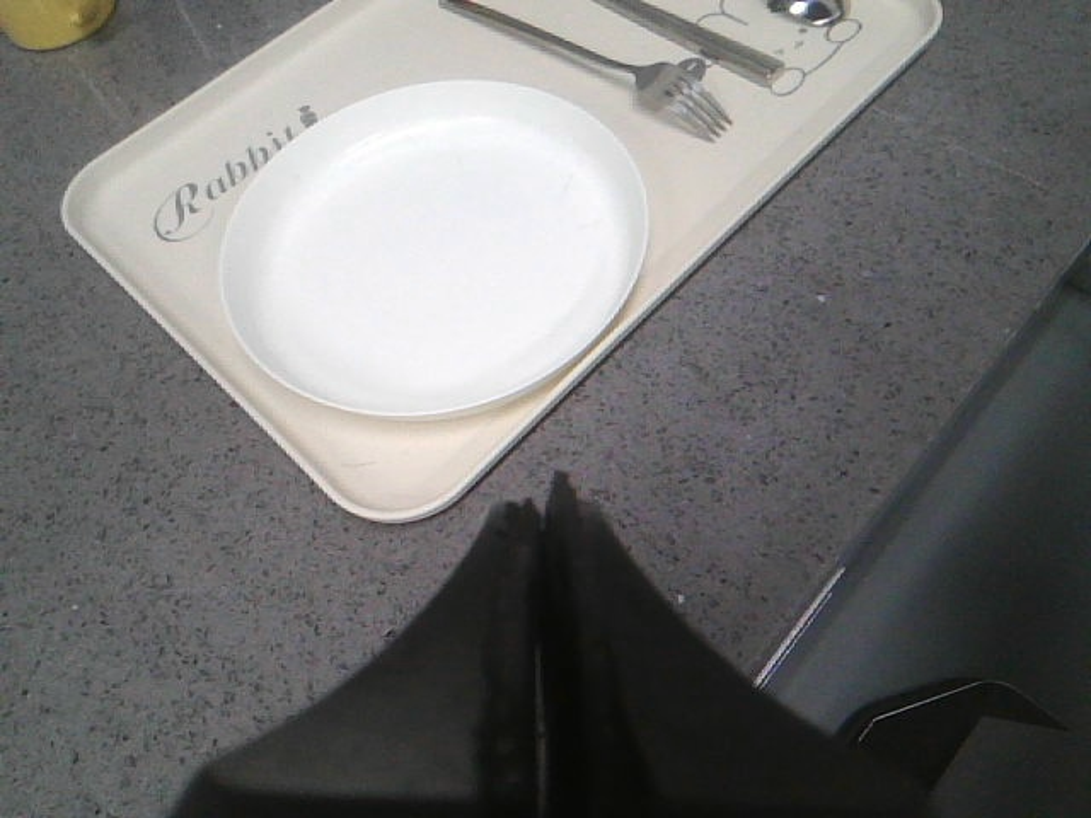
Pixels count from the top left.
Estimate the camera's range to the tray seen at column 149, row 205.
Roughly 0.41 m.
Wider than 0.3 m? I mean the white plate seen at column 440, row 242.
No.
